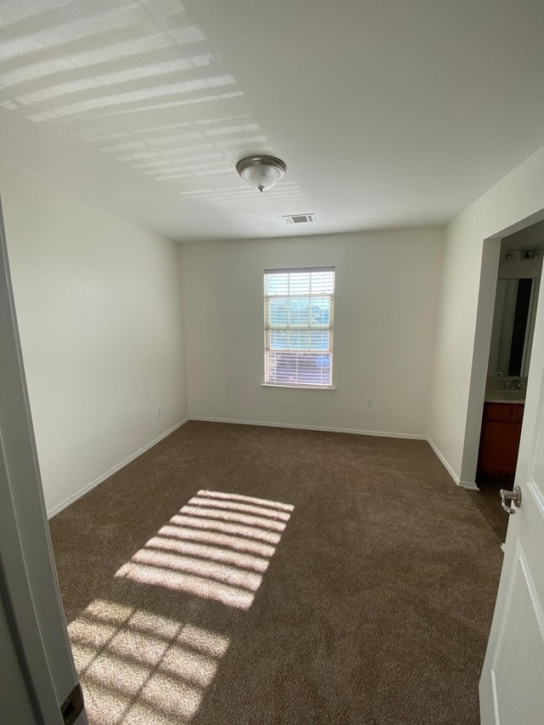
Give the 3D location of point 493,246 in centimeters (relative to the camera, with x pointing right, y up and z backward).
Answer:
(177, 92, -236)

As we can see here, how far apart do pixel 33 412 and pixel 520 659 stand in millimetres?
2877

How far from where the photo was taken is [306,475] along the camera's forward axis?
2930 millimetres

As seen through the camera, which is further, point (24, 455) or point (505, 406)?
point (505, 406)

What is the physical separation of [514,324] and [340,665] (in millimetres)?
3226

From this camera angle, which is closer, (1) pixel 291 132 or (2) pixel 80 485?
(1) pixel 291 132

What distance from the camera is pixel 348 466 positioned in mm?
3102

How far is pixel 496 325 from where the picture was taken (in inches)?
120

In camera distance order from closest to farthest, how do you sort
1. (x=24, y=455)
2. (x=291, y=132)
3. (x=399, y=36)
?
1. (x=24, y=455)
2. (x=399, y=36)
3. (x=291, y=132)

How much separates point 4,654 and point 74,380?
2497 mm

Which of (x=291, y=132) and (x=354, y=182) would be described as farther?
(x=354, y=182)

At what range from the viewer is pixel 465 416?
2.65m

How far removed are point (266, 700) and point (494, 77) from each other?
106 inches

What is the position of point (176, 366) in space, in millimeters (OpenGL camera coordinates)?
(-1324, -59, -4094)

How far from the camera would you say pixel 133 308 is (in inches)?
127

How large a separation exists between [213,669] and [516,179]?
10.7ft

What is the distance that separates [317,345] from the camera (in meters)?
3.88

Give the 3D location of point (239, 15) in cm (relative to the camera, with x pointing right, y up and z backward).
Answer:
(-10, 111, -95)

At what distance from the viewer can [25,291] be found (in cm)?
211

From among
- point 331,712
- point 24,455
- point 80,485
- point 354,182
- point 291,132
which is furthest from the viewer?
point 80,485

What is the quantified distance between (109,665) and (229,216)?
3.23 metres

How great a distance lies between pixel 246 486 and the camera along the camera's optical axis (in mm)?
2748

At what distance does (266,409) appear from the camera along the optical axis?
4164 millimetres
